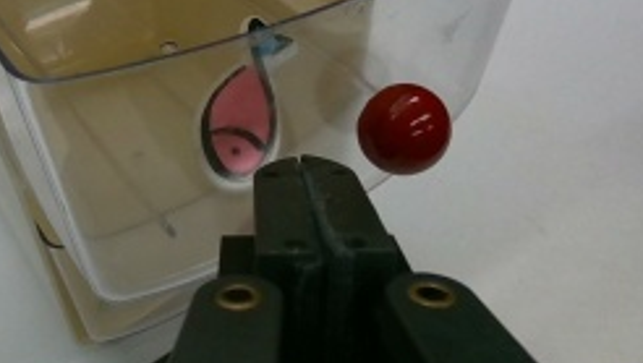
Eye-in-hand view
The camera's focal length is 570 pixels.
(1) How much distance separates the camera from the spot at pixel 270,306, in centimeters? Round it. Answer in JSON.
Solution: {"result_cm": 7}
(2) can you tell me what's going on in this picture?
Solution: a dark robot gripper is pointed toward a see-through container with a pink teardrop-shaped sticker on it, with a shiny red ball just to the right of the gripper tip.
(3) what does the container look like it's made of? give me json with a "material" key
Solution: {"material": "clear plastic"}
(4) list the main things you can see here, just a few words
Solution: gripper, clear container, red ball, pink sticker
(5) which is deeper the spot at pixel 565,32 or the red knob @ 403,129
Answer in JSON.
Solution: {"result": "spot at pixel 565,32"}
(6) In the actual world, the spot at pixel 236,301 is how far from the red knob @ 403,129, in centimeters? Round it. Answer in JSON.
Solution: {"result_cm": 5}
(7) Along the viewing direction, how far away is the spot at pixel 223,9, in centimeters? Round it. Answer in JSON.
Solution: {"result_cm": 24}
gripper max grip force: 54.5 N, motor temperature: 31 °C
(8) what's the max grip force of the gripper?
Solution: the gripper's max grip force is 54.5 N.
